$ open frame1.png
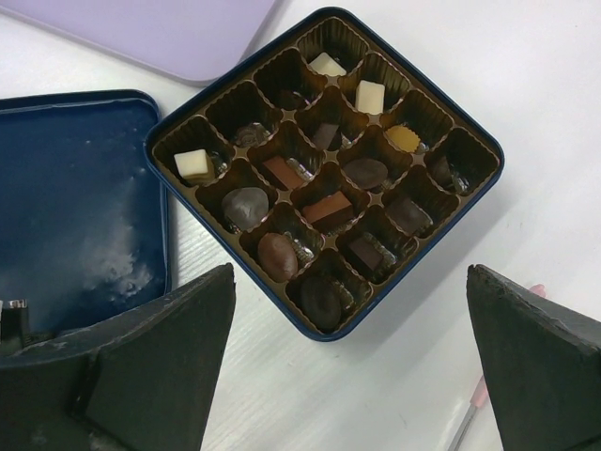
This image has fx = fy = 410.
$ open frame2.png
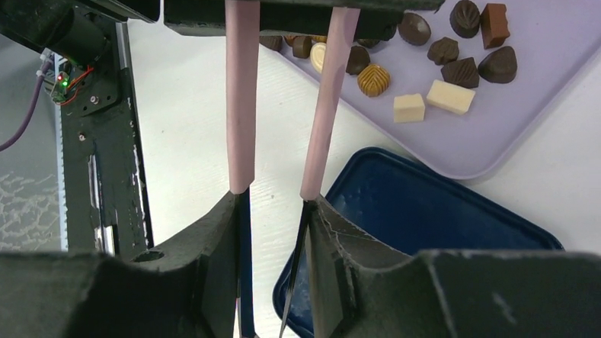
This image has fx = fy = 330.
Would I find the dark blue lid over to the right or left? right
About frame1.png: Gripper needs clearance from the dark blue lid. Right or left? right
